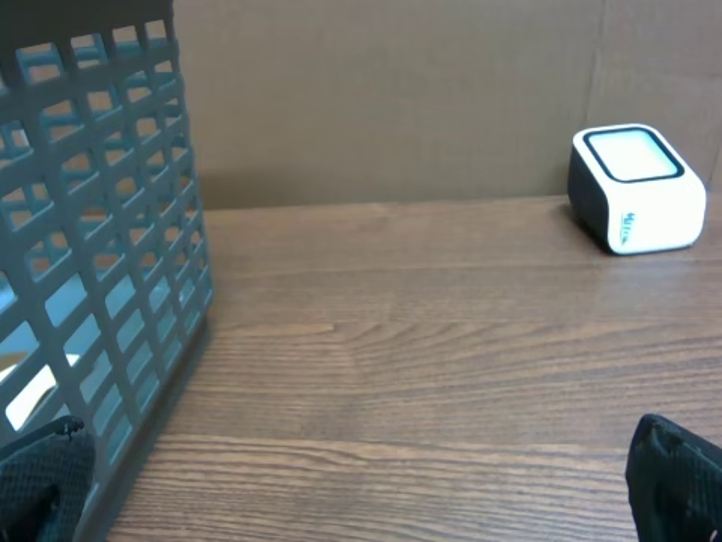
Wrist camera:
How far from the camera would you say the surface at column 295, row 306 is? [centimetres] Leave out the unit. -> 44.8
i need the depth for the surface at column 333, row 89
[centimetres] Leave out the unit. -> 57.6
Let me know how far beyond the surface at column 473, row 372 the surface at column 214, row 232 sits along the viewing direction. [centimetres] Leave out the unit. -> 25.0
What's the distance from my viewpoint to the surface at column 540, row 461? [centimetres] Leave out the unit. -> 28.5
